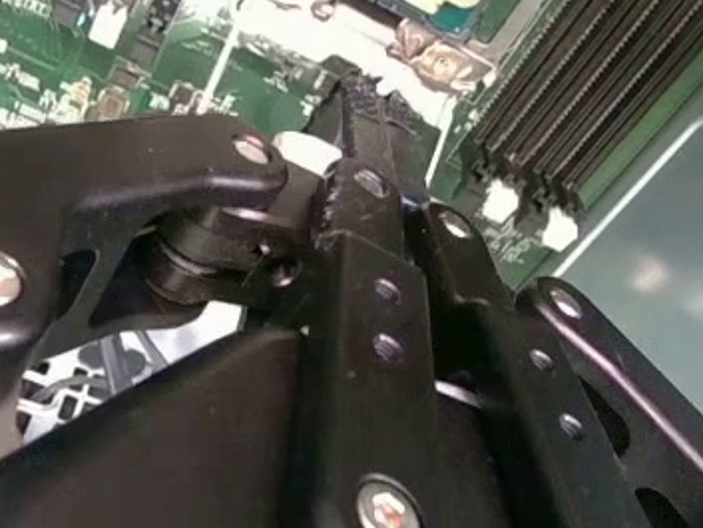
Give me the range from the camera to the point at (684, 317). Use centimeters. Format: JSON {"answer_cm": 19.7}
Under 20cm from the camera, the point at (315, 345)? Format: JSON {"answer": true}
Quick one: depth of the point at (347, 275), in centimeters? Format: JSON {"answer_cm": 9.1}
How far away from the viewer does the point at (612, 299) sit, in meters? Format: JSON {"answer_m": 0.222}
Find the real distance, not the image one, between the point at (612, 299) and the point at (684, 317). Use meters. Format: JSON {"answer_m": 0.027}
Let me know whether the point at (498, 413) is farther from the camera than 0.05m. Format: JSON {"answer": true}
